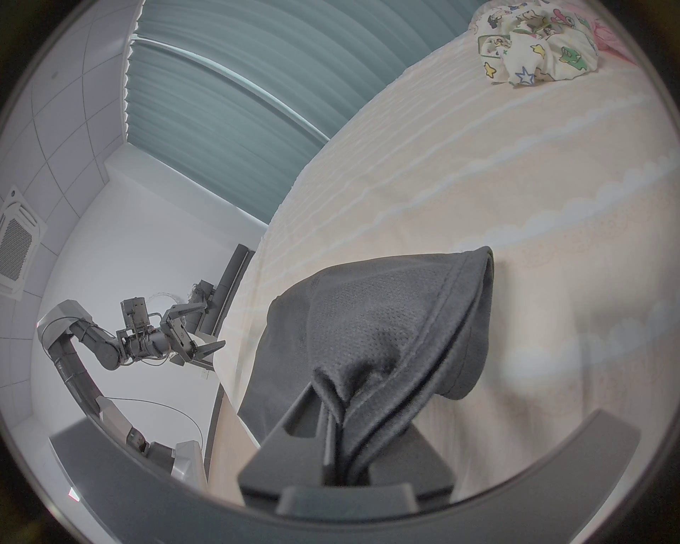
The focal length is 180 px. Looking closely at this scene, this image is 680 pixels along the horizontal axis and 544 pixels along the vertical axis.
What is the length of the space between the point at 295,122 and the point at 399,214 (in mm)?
1673

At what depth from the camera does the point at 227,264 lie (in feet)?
7.123

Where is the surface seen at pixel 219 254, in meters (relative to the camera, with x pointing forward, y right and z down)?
(2.129, -1.560, -0.236)

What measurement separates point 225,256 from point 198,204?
2.649 ft

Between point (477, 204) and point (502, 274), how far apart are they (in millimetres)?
61

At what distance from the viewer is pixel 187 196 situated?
6.157 feet

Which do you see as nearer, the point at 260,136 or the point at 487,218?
the point at 487,218

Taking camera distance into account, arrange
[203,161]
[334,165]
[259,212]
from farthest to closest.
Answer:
[259,212] > [203,161] > [334,165]

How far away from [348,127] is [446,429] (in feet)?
3.513

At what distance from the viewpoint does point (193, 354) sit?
0.291 meters

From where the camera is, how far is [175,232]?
5.907ft

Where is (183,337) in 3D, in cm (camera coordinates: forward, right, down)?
(28.5, -30.9, 12.9)

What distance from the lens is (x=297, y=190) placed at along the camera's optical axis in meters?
0.908

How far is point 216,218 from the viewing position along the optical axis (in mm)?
2119

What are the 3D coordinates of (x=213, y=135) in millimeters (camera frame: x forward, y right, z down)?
(1364, -1289, -1402)

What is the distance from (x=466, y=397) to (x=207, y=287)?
2425mm

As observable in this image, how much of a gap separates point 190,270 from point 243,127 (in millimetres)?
1735

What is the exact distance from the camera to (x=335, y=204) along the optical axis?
34.1 cm

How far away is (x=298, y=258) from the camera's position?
365 mm

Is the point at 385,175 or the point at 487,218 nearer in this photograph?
the point at 487,218

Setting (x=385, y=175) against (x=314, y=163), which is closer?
(x=385, y=175)

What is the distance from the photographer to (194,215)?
194.2 centimetres

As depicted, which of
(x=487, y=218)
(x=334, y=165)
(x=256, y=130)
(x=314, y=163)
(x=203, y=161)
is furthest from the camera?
(x=203, y=161)
